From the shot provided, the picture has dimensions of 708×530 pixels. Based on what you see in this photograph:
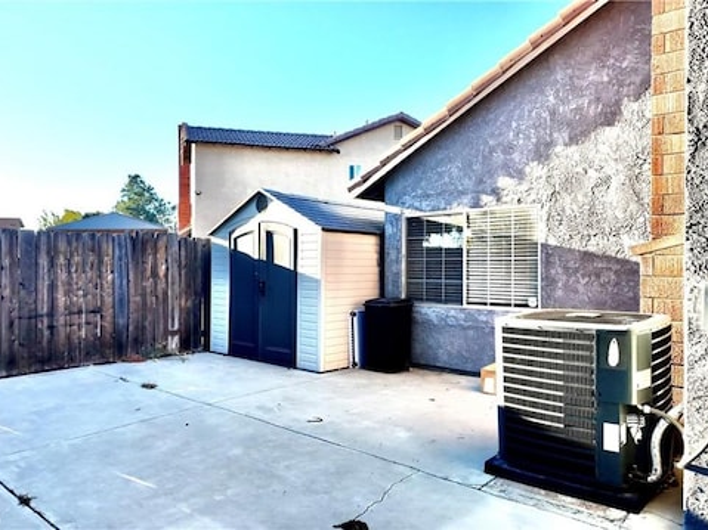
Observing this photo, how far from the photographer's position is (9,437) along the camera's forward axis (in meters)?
4.13

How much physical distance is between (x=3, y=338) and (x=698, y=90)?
7.68 meters

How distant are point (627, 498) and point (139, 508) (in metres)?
2.83

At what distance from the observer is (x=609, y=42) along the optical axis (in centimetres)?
569

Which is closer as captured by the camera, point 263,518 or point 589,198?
point 263,518

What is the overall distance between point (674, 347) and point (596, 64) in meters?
3.53

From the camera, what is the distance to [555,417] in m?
3.22

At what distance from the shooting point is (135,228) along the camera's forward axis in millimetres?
22405

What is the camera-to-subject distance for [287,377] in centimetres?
670

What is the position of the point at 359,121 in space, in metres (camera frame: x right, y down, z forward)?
(0.21, -5.71, 20.30)

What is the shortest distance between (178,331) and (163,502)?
5710 millimetres

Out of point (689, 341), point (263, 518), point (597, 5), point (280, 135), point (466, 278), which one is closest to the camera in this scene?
point (689, 341)

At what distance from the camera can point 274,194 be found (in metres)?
7.72

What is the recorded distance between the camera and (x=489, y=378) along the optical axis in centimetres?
584

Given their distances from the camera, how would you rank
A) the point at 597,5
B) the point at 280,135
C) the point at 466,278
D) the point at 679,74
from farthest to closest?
1. the point at 280,135
2. the point at 466,278
3. the point at 597,5
4. the point at 679,74

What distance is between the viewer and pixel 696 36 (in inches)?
88.5

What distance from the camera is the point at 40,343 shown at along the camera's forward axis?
22.6 ft

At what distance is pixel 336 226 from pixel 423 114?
1404cm

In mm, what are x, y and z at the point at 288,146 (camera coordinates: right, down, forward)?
(-2265, -4091, 17519)

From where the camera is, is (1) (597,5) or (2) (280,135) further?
(2) (280,135)

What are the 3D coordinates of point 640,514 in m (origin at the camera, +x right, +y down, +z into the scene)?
(1.62, 1.42, 2.98)

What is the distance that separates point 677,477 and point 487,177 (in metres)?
4.05

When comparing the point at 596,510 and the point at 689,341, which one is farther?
the point at 596,510
